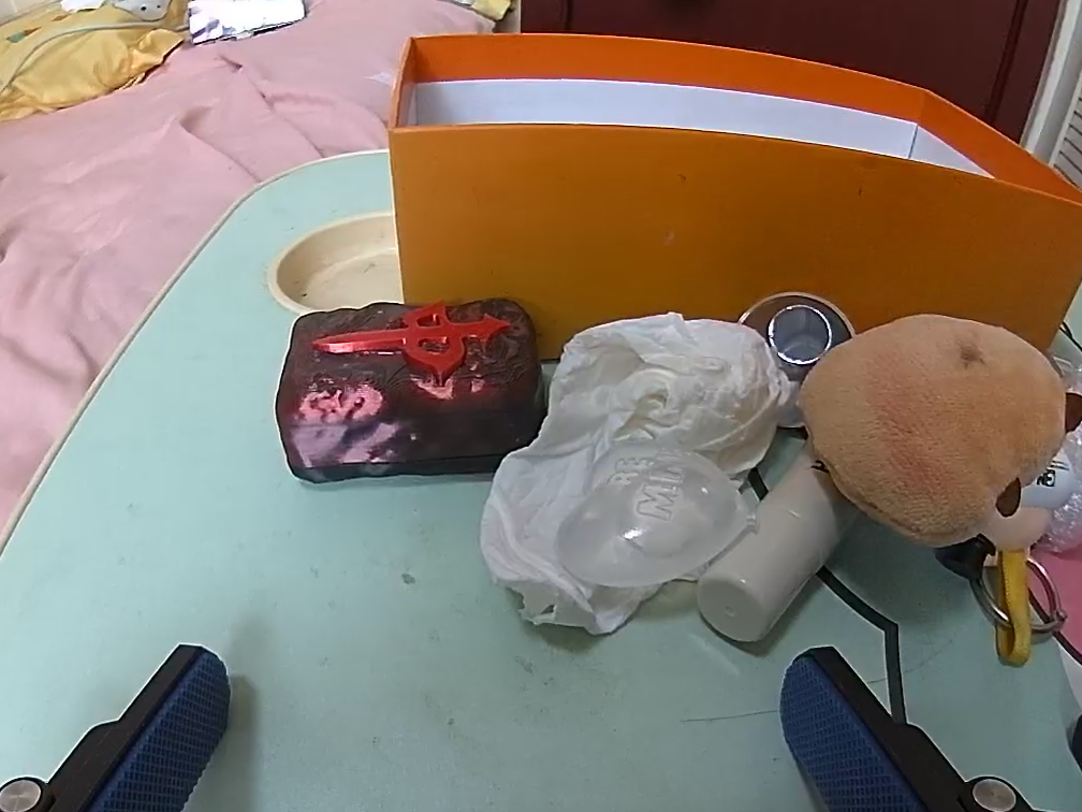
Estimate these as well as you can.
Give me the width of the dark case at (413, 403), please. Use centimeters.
4.1
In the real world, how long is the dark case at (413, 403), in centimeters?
5.7
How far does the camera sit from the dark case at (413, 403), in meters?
0.136
